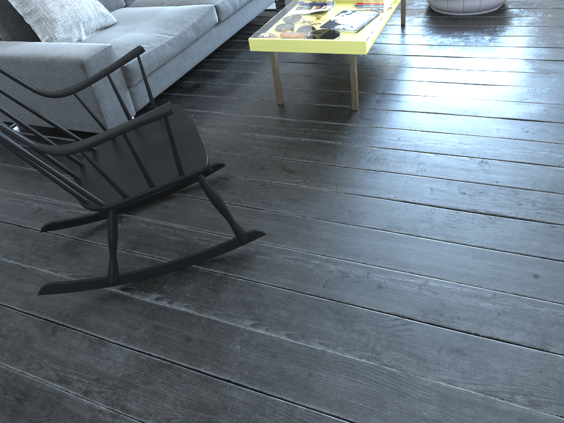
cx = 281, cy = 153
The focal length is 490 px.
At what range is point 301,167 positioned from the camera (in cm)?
213

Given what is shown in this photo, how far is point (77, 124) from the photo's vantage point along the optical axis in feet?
8.22

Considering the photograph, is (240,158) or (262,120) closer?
(240,158)

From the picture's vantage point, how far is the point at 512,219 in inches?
67.0

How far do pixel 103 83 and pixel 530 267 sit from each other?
1981mm

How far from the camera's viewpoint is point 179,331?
1491mm

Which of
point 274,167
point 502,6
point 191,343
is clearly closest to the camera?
point 191,343

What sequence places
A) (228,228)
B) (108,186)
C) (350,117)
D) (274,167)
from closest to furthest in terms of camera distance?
(108,186) < (228,228) < (274,167) < (350,117)

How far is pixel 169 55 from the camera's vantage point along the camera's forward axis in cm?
277

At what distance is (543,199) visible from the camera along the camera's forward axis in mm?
1762

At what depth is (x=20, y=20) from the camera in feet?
8.98

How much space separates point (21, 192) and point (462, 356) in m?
1.99

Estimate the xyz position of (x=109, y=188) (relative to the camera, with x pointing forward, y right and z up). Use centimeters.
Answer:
(158, -56, -11)

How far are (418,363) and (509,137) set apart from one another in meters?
1.20

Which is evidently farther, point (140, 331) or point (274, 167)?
point (274, 167)

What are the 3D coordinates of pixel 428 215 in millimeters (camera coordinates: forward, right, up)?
(1778, 538, -225)

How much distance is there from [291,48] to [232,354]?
1.47 meters

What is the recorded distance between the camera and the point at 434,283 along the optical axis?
4.97 ft

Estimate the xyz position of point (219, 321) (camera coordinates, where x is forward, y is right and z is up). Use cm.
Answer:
(150, -19, -52)

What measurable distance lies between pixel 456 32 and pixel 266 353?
8.40ft

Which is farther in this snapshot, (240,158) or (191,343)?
(240,158)

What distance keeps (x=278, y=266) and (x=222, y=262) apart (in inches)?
8.0

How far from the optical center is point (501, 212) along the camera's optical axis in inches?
68.4
